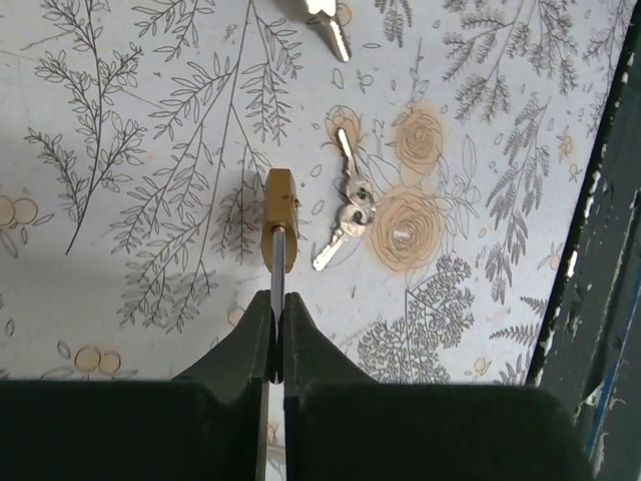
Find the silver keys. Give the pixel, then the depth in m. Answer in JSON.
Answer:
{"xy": [347, 214], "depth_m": 0.189}

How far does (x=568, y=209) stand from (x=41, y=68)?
0.860ft

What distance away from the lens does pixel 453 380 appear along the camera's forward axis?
0.232m

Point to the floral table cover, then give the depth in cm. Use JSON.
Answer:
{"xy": [59, 252], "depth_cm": 14.5}

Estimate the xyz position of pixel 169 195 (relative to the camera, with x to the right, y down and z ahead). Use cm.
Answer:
(-5.7, -1.7, 15.9)

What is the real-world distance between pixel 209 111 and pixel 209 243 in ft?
0.166

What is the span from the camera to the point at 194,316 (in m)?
0.169

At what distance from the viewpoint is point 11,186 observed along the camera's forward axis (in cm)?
13.7

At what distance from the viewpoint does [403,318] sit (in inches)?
8.37

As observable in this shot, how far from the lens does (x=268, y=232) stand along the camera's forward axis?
0.472 feet

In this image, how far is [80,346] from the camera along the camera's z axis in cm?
15.2

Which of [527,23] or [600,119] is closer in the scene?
[527,23]

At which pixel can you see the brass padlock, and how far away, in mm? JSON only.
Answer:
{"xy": [279, 214], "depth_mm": 142}

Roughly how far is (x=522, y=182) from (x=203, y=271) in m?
0.171

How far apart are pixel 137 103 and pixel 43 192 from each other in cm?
4.5

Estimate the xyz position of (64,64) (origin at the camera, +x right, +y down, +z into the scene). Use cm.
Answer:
(-8.7, -6.0, 13.9)

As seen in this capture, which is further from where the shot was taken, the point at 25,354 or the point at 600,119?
the point at 600,119

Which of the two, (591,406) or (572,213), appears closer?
(572,213)

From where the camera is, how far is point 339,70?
0.182 meters

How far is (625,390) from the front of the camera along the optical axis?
0.950 ft
